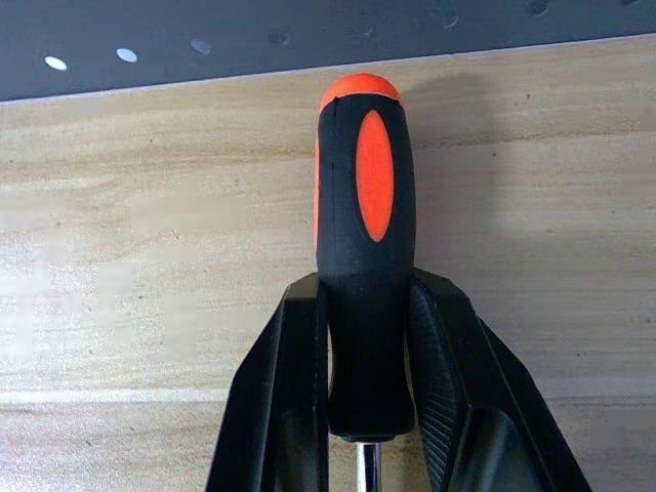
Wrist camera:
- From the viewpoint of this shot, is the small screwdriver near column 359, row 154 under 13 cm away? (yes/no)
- yes
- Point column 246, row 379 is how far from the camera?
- 6.6 cm
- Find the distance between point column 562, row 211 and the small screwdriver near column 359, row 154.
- 6.4 cm
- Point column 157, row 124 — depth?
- 14.0 cm
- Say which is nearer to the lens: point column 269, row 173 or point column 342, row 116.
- point column 342, row 116
